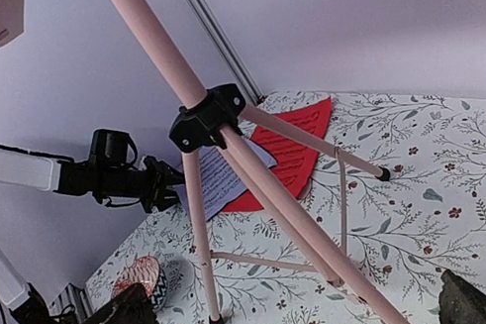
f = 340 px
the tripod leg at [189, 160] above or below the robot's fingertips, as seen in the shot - Above
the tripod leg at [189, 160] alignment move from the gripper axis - Left: 7.8 cm, down: 3.8 cm
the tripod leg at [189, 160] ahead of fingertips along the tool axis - 15.4 cm
